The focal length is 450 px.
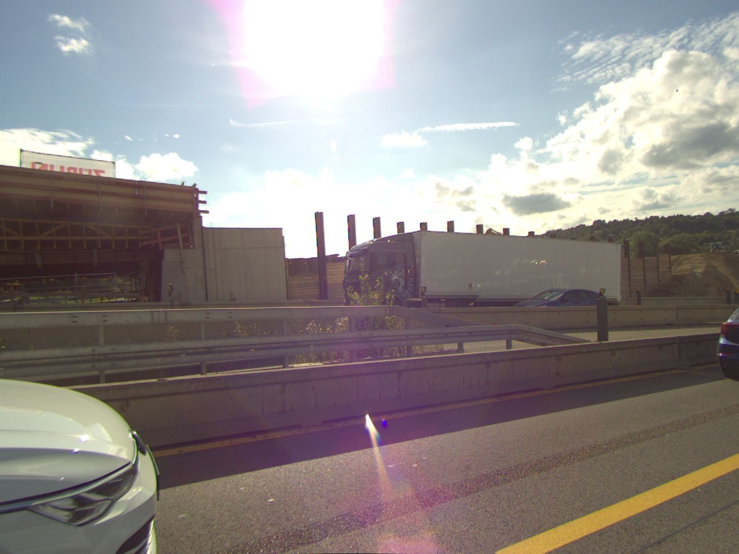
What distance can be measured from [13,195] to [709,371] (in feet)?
75.4

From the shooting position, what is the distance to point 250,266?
973 inches

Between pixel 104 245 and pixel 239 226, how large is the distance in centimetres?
733

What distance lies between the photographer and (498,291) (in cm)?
2309

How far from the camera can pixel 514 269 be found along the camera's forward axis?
77.8 ft

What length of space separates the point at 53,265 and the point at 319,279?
564 inches

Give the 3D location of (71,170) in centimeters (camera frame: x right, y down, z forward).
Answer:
(-1278, -440, 1913)

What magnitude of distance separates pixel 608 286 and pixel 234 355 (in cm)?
2549

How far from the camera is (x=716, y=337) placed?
25.6 ft

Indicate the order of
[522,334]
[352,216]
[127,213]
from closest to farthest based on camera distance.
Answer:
[522,334] < [127,213] < [352,216]

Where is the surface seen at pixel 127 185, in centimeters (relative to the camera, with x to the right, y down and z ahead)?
(-1103, -400, 2041)

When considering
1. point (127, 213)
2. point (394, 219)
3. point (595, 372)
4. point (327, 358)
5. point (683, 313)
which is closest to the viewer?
point (595, 372)

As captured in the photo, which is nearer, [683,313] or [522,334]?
[522,334]

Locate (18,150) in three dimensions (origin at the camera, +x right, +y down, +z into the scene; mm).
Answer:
(-14360, -4969, 18168)

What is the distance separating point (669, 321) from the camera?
64.0ft

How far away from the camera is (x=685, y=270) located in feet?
159

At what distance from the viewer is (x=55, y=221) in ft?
74.0

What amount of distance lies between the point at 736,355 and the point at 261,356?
24.5 ft

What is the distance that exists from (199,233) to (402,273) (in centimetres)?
1067

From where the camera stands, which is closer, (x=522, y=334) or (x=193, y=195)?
(x=522, y=334)

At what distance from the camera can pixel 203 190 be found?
22329 mm

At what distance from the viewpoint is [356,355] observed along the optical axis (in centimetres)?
976

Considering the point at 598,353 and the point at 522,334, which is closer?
the point at 598,353
